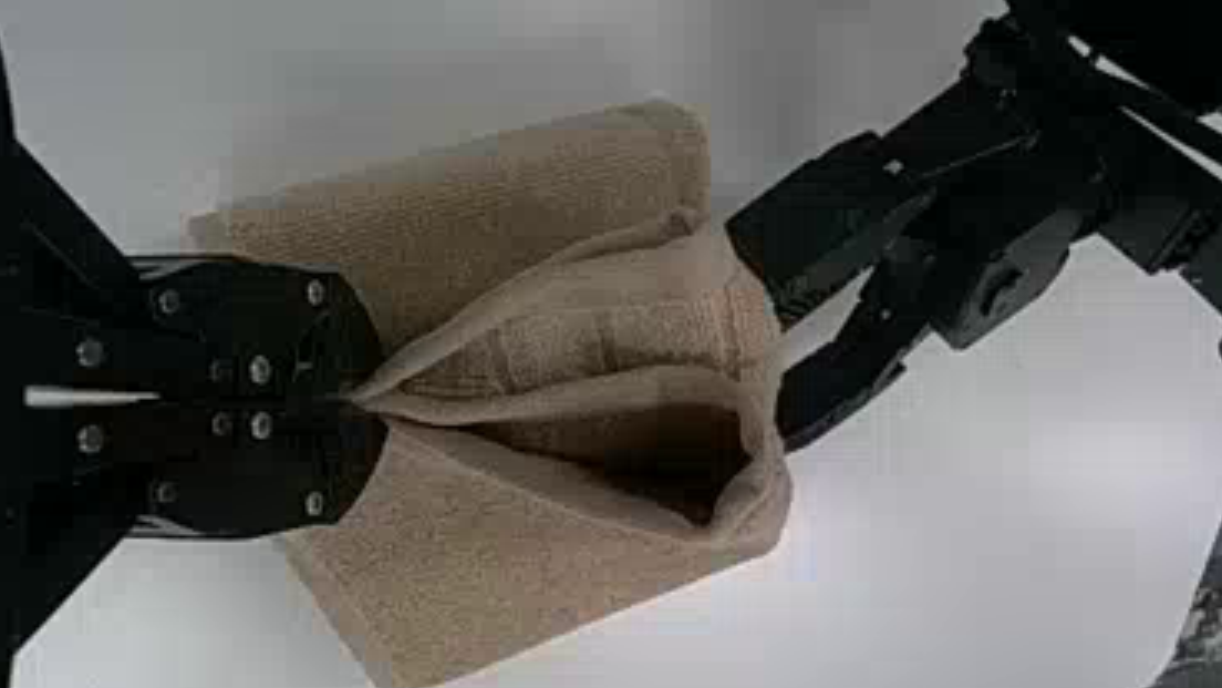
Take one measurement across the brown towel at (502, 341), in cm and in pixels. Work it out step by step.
True size ≈ 19.8 cm
Edges: (449, 151), (583, 624)
Apparent size = √((583 - 449)² + (624 - 151)²) = 492 px
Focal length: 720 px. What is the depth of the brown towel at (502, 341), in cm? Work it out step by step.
Depth = focal length × true size / apparent size = 720 × 19.8 / 492 = 29.0 cm
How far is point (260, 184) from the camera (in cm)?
24.0
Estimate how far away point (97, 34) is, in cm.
21.1
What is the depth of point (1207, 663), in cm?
267.1
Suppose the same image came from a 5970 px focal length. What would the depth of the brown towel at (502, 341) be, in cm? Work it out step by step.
Depth = focal length × true size / apparent size = 5970 × 19.8 / 492 = 240.3 cm
